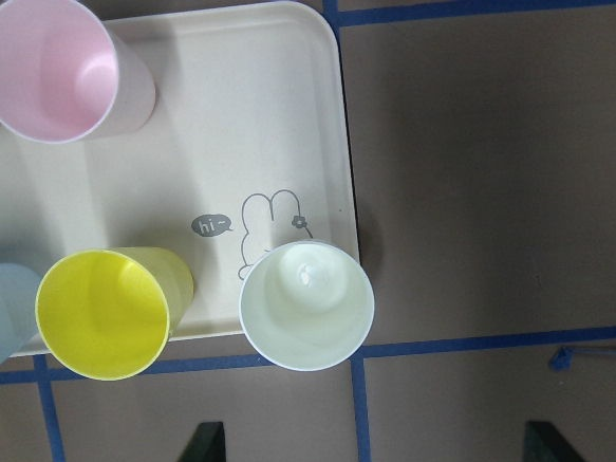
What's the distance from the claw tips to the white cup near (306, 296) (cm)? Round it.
21 cm
